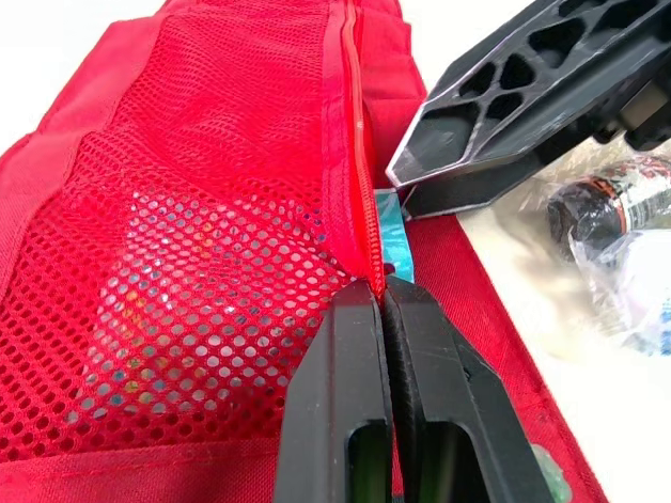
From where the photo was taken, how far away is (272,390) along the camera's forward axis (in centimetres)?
9.2

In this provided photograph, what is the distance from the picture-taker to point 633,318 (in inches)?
4.72

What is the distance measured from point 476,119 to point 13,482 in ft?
0.41

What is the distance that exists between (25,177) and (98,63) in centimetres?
7.9

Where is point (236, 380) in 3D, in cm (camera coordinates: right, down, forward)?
(-2.2, 2.9, 9.3)

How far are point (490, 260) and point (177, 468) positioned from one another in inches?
4.21

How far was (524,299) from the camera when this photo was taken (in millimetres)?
128

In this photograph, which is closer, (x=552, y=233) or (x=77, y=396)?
(x=77, y=396)

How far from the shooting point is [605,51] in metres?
0.09

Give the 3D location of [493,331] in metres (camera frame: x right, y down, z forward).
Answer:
(0.046, 0.024, 0.121)

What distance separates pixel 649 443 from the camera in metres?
0.10

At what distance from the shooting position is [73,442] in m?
0.09

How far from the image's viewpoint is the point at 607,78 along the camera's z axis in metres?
0.09

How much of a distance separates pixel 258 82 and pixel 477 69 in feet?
0.29

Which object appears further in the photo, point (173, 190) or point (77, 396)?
point (173, 190)

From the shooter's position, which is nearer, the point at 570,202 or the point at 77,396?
the point at 77,396

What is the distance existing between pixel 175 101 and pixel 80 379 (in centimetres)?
10.3

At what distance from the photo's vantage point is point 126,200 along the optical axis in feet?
0.41

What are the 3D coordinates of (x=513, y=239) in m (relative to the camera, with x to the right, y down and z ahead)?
(0.061, -0.004, 0.142)

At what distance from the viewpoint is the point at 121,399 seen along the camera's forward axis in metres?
0.09

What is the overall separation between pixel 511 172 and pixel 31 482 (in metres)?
0.14
